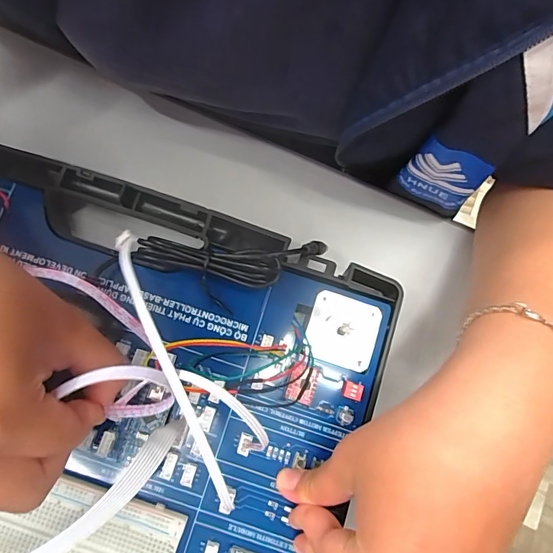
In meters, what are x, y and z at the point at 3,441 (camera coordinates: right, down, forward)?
(-0.092, 0.056, 0.134)

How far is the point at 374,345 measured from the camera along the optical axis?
0.832 ft

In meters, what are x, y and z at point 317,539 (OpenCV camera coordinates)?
(0.019, 0.122, 0.188)

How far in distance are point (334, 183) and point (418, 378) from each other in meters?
0.16

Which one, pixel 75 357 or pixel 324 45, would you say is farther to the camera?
pixel 324 45

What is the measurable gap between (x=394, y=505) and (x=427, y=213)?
22.8cm

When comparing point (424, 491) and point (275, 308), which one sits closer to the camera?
point (424, 491)

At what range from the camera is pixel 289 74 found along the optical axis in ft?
0.73

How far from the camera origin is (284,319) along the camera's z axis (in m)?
0.25

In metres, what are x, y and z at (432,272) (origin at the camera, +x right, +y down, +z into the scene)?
(0.115, -0.003, 0.312)

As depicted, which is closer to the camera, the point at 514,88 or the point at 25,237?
the point at 514,88

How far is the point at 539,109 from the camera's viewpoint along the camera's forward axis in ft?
0.64

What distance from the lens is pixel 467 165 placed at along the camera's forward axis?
239 millimetres

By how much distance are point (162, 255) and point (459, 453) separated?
0.596 ft

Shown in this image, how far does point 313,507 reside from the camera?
0.20m

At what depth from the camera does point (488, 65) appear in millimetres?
177

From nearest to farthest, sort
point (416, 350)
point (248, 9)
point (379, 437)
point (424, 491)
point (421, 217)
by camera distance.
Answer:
point (424, 491) → point (379, 437) → point (248, 9) → point (416, 350) → point (421, 217)

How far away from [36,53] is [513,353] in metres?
0.38

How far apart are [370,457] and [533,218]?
162mm

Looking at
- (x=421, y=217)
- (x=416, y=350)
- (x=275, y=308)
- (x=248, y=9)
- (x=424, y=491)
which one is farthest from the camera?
(x=421, y=217)

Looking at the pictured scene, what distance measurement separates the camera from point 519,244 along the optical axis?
0.743 ft

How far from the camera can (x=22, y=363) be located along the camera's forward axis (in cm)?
14.3

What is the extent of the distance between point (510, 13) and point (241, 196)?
0.20 meters
